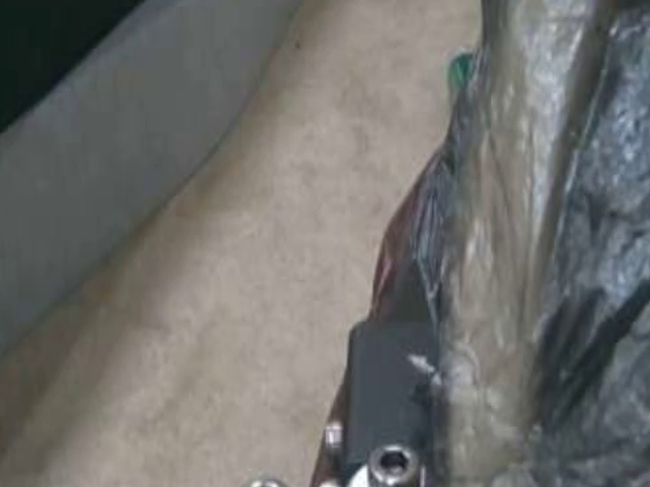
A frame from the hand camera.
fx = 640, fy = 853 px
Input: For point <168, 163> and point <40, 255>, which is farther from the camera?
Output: point <168, 163>
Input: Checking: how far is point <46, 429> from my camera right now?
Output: about 61.1 cm
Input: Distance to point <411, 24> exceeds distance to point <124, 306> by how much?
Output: about 41.6 cm
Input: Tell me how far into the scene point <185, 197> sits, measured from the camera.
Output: about 84.1 cm
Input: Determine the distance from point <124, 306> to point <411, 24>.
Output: about 65.0 cm
